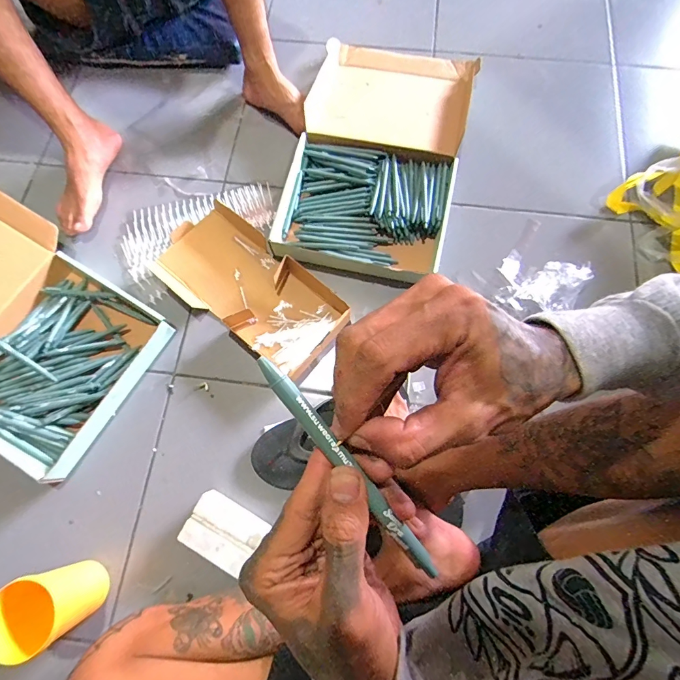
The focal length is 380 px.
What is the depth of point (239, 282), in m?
0.678
